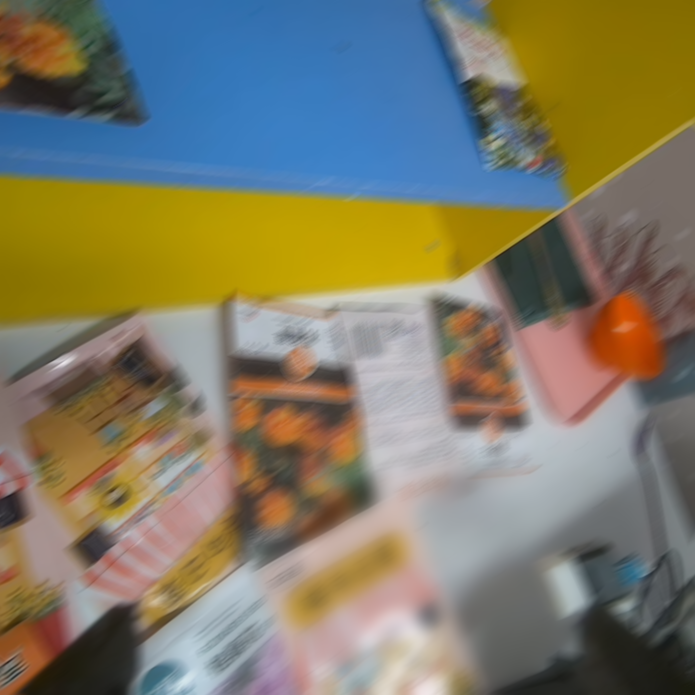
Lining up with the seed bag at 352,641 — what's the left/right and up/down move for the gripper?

0.5 cm to the left / 20.6 cm down

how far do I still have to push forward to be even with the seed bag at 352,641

13.2 cm

